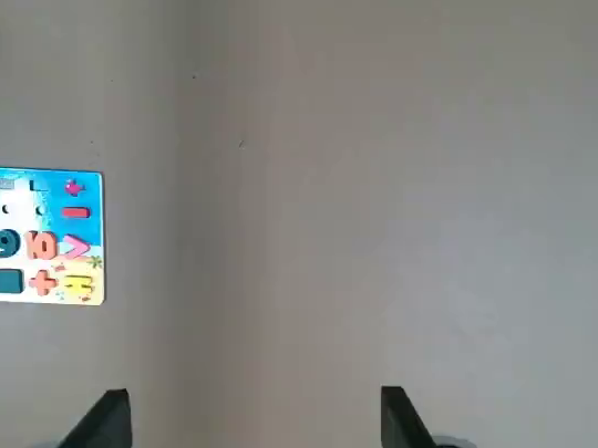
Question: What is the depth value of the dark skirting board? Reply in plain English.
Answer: I can't spot any dark skirting board.

